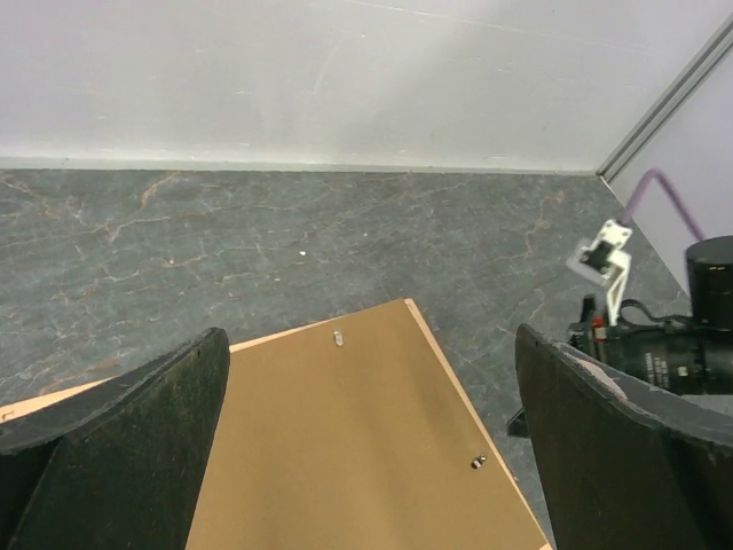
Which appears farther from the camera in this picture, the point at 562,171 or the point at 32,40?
the point at 562,171

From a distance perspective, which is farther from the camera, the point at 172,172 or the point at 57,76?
the point at 172,172

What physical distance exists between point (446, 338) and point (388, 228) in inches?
7.18

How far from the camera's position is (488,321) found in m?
0.659

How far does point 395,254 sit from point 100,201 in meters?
0.375

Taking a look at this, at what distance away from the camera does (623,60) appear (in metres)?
0.757

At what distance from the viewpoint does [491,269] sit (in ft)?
2.354

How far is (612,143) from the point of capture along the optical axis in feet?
3.026

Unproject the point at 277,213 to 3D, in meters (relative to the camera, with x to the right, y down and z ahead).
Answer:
(-0.118, -0.082, 0.666)

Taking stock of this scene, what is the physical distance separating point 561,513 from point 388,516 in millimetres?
409

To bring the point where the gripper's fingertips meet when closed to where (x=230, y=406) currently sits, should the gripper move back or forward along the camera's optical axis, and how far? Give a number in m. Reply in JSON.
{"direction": "forward", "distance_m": 0.348}

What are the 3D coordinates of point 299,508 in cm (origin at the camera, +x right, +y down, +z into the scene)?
(-6.2, 21.8, 46.1)

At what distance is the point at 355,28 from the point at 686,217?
0.654m

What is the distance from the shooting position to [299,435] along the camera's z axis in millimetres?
500

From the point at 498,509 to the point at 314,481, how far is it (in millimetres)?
196

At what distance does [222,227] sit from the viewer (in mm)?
626

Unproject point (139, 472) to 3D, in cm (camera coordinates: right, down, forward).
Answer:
(-4.3, 3.7, 9.3)

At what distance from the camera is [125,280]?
0.548 m

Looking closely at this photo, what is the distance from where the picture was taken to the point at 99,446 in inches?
3.15

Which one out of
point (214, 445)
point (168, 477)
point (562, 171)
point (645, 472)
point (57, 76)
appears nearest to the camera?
point (645, 472)

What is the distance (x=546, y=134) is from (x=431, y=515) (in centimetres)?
65.4

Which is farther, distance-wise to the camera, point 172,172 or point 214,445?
point 172,172

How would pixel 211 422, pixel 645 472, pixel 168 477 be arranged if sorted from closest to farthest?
pixel 645 472
pixel 168 477
pixel 211 422

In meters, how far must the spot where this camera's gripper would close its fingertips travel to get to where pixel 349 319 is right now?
0.448

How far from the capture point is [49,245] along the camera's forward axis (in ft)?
1.794

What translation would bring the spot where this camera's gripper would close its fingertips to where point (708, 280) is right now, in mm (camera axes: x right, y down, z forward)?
(246, -15, 201)

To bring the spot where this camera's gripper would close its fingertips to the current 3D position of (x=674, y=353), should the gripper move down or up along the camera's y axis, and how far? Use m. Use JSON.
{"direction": "down", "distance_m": 0.041}
